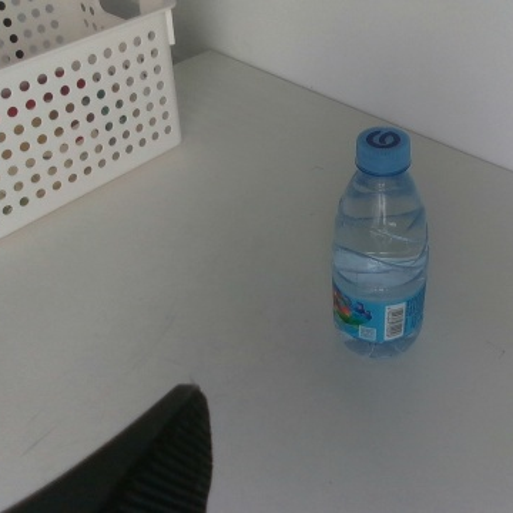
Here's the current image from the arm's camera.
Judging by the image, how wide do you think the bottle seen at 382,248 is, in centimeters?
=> Around 5.9 cm.
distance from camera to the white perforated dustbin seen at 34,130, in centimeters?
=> Around 52.9 cm.
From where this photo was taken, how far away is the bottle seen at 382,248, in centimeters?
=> Around 38.4 cm.
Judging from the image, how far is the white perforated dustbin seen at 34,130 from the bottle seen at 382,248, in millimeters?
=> Around 326 mm.
